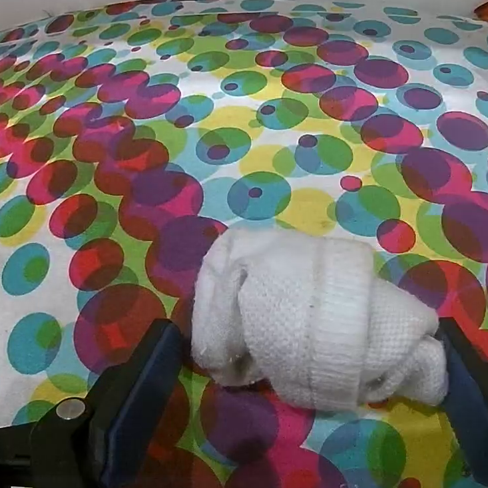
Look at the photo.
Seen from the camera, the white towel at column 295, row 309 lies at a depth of 9.2 cm.
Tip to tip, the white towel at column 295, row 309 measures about 6.3 cm.
